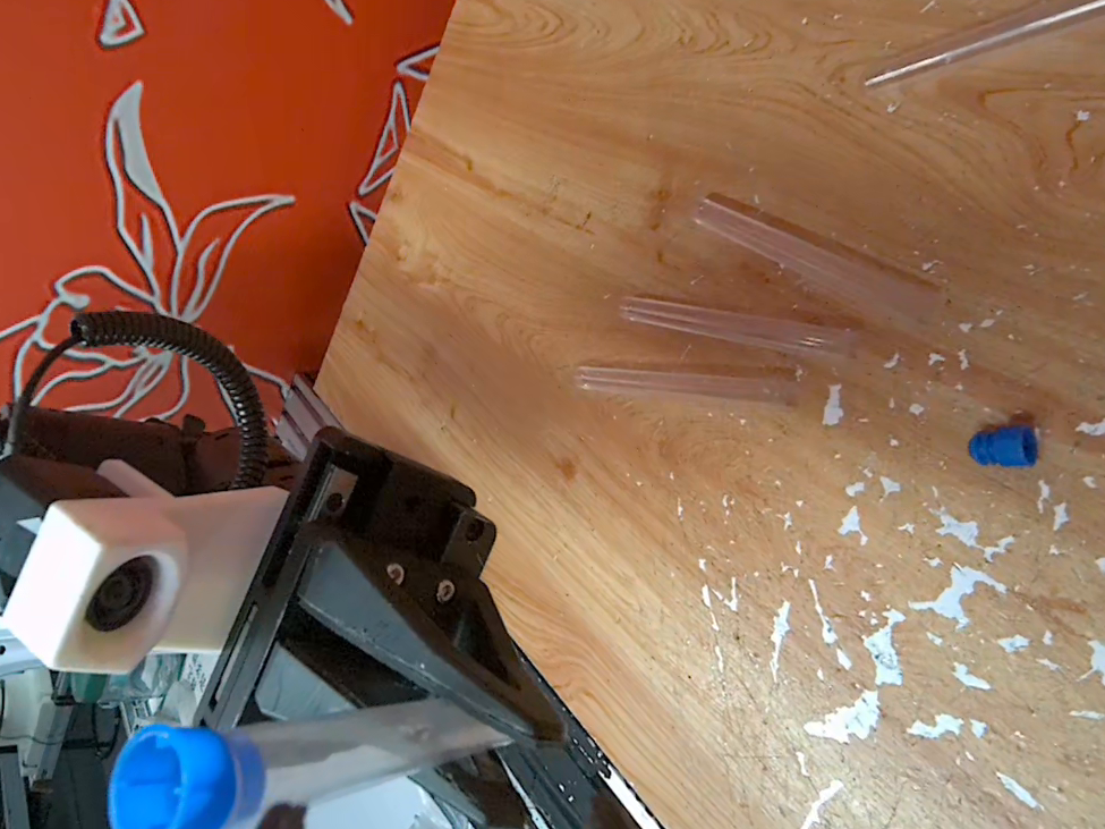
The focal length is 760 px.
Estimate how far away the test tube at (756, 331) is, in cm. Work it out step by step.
Physical span ≈ 14.1 cm
Edge pixels: (620, 311), (851, 345)
Span in the image = sqrt((851 - 620)^2 + (345 - 311)^2) = 233 px
Distance = focal length * physical span / span in the image = 760 * 14.1 / 233 = 46.0 cm
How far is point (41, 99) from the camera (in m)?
0.61
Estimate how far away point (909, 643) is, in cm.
34.1
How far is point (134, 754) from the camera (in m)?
0.12
